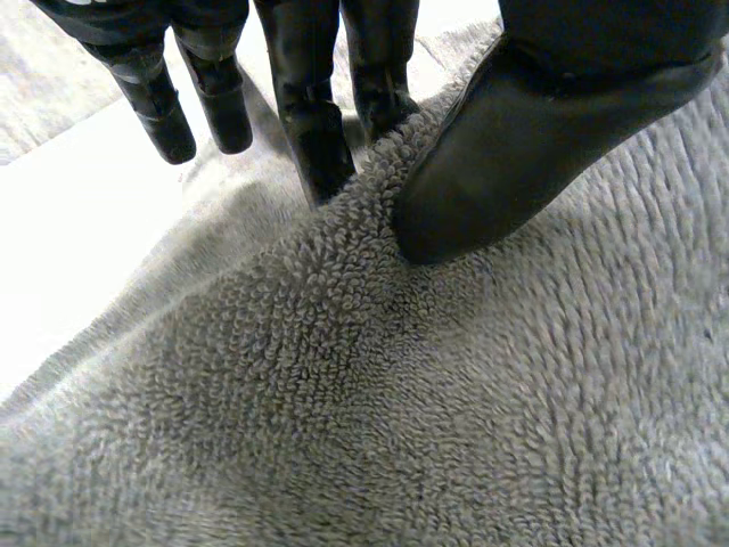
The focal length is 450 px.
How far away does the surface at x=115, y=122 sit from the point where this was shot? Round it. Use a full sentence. Looking through the camera, the surface at x=115, y=122 is about 48 cm away.
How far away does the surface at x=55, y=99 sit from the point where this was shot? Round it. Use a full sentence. Looking through the camera, the surface at x=55, y=99 is about 53 cm away.
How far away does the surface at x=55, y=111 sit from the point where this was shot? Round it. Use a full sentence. Looking through the camera, the surface at x=55, y=111 is about 54 cm away.
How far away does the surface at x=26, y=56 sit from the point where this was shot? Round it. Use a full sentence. Looking through the camera, the surface at x=26, y=56 is about 51 cm away.
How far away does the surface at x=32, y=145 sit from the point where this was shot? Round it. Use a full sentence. Looking through the camera, the surface at x=32, y=145 is about 53 cm away.
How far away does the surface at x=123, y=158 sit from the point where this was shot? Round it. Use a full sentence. Looking through the camera, the surface at x=123, y=158 is about 37 cm away.
